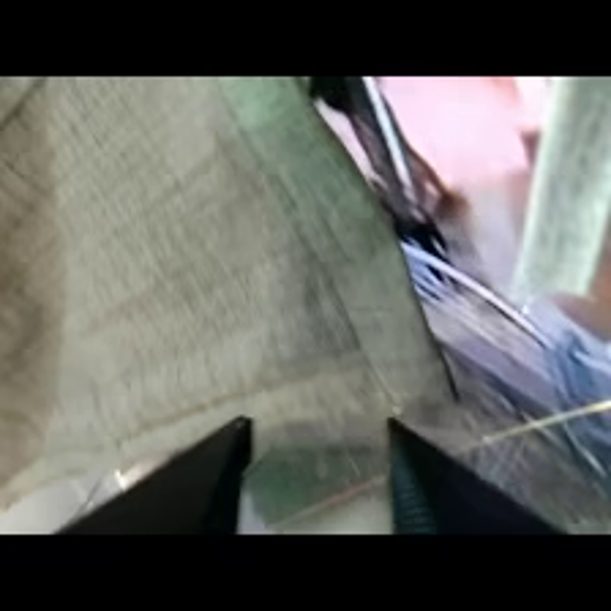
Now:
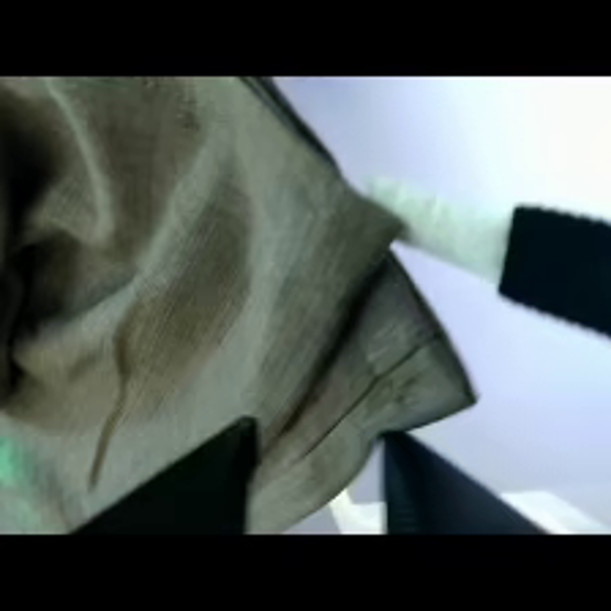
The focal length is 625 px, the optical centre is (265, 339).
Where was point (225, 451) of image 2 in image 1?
on the gripper
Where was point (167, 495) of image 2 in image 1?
on the gripper
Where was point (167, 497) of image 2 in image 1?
on the gripper
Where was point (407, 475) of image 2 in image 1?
on the gripper
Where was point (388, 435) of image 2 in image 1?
on the gripper
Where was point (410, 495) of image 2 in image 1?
on the gripper
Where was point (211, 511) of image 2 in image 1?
on the gripper
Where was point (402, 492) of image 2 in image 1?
on the gripper
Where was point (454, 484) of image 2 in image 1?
on the gripper
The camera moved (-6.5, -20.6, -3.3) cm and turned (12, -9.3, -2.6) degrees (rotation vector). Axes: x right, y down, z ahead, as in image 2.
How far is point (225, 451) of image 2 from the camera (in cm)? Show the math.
In image 1: it moves with the camera, so can't triangulate
Depth ≈ 13.9 cm
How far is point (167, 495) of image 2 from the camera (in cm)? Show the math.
In image 1: it moves with the camera, so can't triangulate
Depth ≈ 11.7 cm
